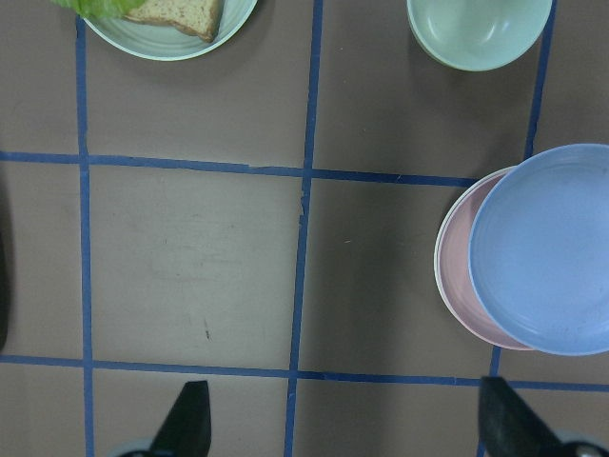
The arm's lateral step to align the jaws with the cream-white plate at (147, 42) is 0.18 m to the left.
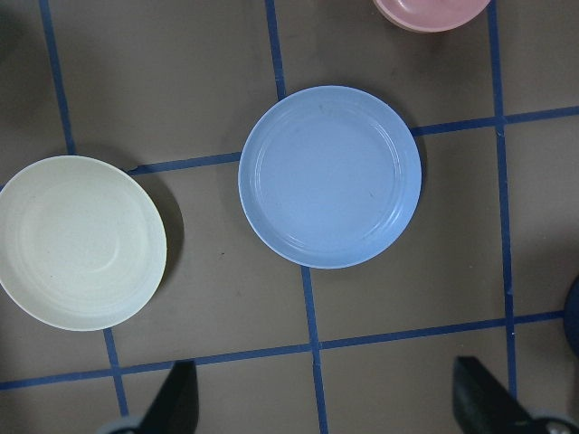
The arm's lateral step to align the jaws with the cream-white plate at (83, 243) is 0.26 m to the left.
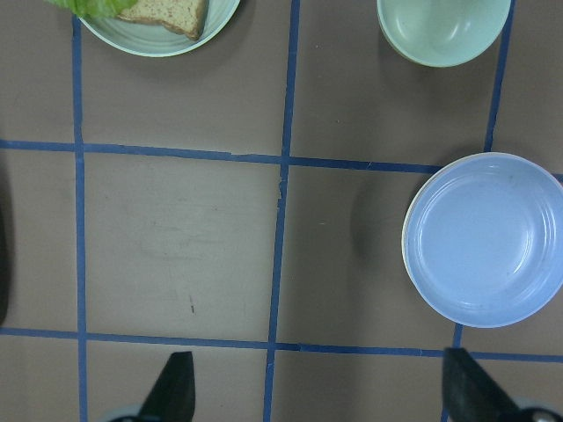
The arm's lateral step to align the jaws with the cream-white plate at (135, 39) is 0.18 m to the left.
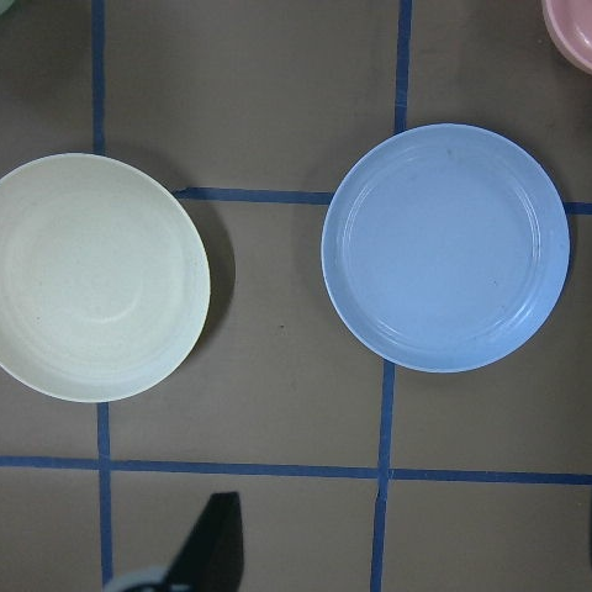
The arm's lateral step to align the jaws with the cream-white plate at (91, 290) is 0.25 m to the left.
